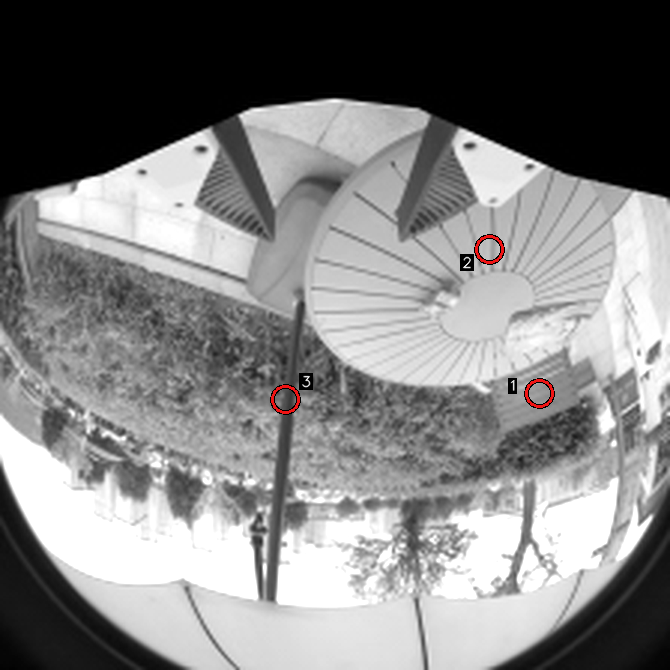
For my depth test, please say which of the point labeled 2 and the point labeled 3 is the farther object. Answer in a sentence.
Given the point labeled 2 and the point labeled 3, the farther one from the lens is the point labeled 3.
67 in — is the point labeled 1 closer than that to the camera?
yes
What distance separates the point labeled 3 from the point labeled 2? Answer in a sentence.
The point labeled 2 lies at a distance from the point labeled 3 of about 37.5 in.
